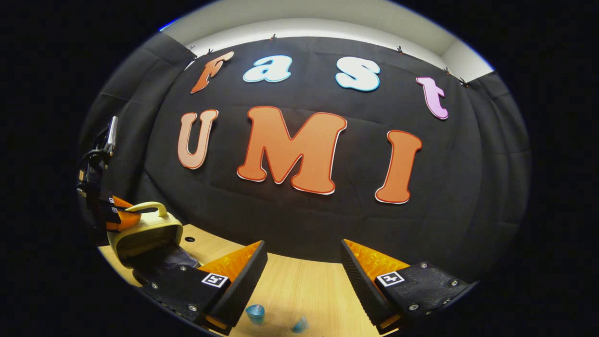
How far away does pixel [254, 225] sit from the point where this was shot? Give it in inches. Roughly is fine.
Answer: 22 inches.
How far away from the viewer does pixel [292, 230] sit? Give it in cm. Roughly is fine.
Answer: 53 centimeters.
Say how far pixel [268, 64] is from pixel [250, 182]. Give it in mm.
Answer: 607 millimeters.
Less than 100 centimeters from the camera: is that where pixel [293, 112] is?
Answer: Yes.
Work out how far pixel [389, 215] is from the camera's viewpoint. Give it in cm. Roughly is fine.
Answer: 47 centimeters.
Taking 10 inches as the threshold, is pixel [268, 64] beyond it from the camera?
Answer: Yes.
